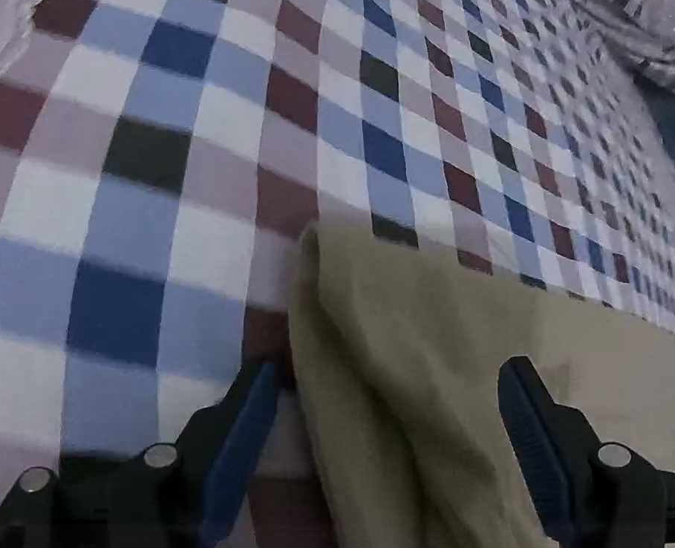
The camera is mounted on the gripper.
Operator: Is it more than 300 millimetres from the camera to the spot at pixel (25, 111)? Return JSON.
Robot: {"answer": false}
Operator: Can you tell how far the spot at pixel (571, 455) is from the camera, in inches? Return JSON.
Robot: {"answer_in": 2.8}
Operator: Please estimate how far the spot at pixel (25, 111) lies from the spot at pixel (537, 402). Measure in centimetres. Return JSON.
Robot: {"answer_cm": 15.6}
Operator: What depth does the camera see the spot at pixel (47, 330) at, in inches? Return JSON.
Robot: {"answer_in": 3.8}
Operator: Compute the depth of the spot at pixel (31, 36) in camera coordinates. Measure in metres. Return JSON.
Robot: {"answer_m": 0.111}
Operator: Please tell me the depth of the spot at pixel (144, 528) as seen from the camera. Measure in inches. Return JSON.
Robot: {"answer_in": 2.3}
